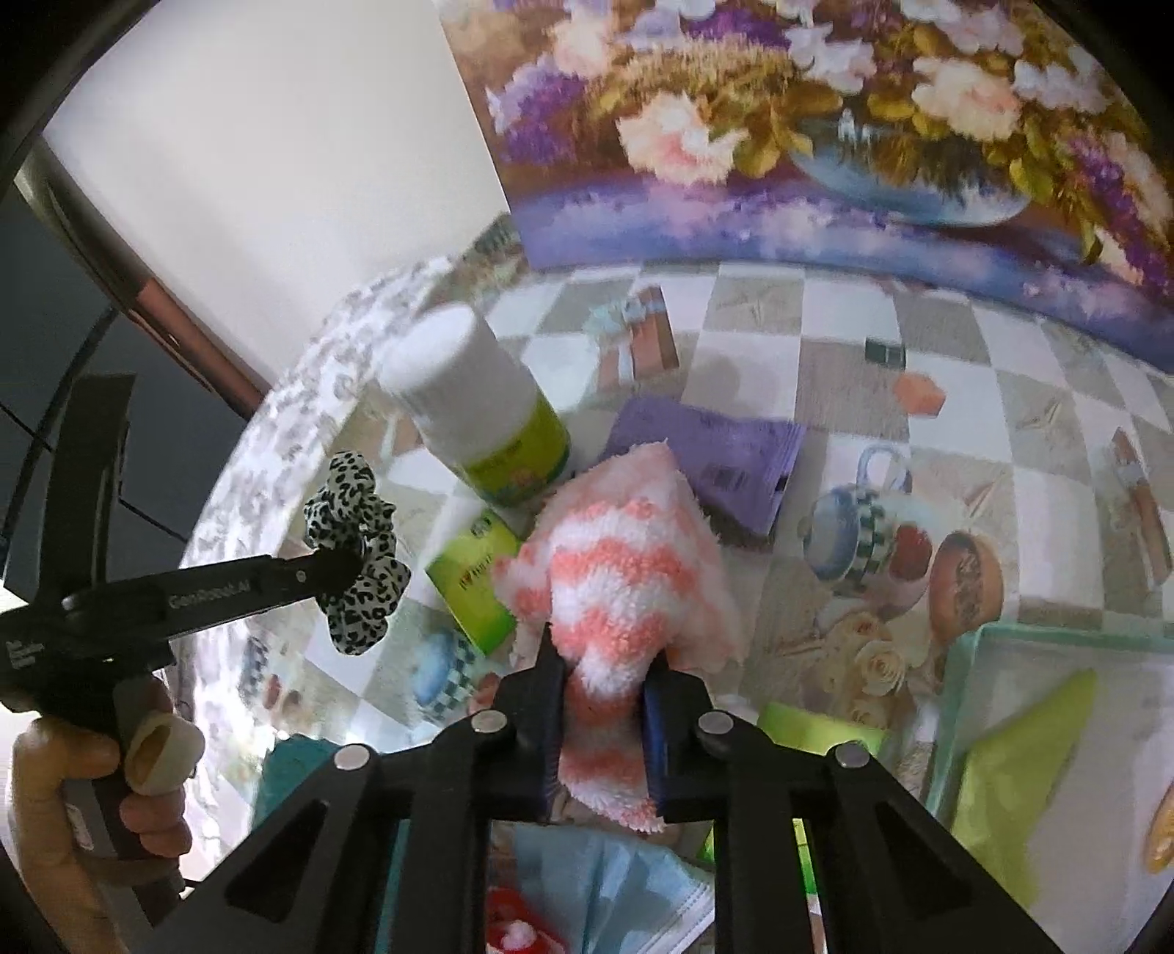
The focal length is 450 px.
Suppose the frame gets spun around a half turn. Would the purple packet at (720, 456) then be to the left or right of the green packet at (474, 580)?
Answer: Left.
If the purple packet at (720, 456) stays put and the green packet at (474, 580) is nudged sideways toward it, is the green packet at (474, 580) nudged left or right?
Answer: Right.
